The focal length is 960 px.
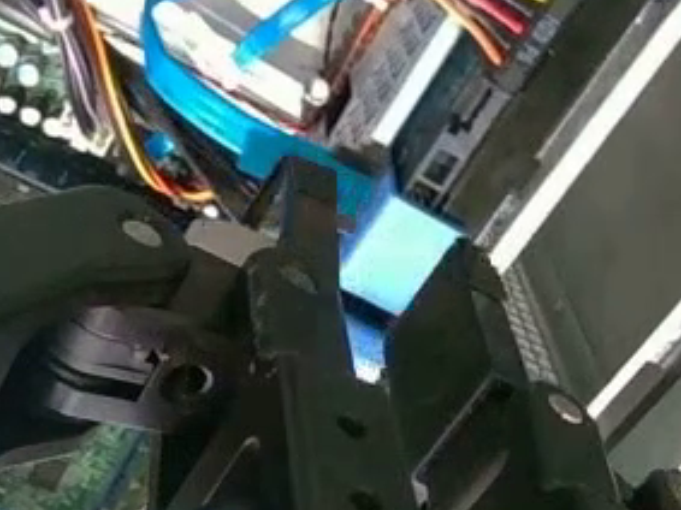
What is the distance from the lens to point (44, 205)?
0.10 meters

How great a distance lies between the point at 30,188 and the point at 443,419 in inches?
9.95

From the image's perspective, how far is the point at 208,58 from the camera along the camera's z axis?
0.30m

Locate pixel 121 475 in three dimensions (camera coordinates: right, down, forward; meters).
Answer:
(-0.099, 0.099, 0.424)

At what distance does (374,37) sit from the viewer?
27.7 cm

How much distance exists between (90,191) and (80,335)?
2.0cm

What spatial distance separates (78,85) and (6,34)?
0.204 feet

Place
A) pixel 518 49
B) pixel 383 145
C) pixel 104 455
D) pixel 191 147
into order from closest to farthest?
pixel 518 49
pixel 383 145
pixel 191 147
pixel 104 455

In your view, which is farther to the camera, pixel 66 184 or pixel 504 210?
pixel 66 184

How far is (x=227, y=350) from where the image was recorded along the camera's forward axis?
11.0cm

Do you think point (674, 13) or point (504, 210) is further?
point (504, 210)

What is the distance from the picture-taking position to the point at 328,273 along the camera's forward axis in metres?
0.12

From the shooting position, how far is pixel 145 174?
0.32 meters

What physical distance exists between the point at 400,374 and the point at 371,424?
0.173ft

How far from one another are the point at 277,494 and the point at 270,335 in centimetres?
2.4

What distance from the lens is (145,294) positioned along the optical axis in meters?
0.11

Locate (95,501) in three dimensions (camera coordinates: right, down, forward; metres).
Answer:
(-0.115, 0.116, 0.439)

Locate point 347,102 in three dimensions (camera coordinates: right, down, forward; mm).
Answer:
(2, -43, 274)

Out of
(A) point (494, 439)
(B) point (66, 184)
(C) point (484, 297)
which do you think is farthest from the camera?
(B) point (66, 184)

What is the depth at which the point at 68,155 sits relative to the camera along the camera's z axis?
34.7 cm

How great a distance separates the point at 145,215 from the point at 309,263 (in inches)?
0.85

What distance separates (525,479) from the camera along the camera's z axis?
0.11 metres

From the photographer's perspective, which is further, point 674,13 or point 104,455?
point 104,455
